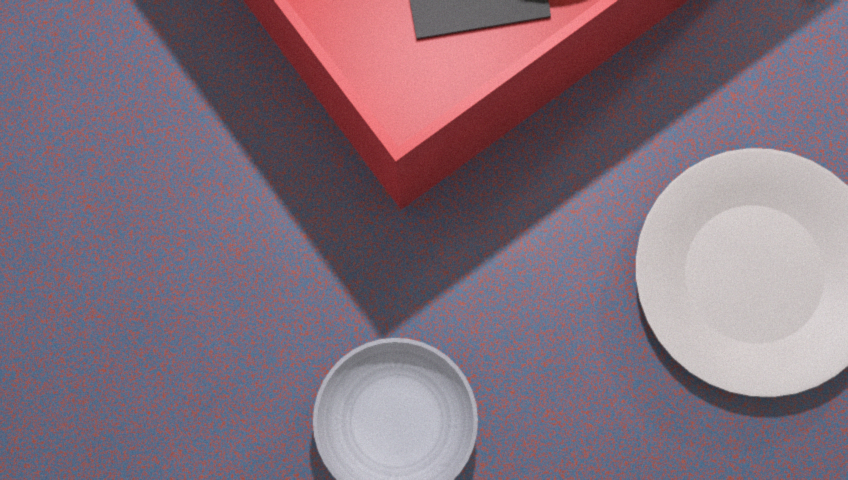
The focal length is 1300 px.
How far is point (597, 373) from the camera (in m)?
0.96
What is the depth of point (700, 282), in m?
0.96
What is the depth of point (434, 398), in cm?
94.9
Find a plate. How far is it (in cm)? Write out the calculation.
Position in the image: (750, 272)
Endpoints: (742, 149), (742, 393)
Size in the image = 393 - 149 = 244 px
True size ~ 17.9 cm
Distance from the camera = focal length * true size / size in the image = 1300 * 17.9 / 244 = 95.4 cm
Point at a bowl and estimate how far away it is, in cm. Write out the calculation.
Position in the image: (395, 414)
Endpoints: (314, 409), (476, 409)
Size in the image = 476 - 314 = 162 px
True size ~ 11.5 cm
Distance from the camera = focal length * true size / size in the image = 1300 * 11.5 / 162 = 92.3 cm
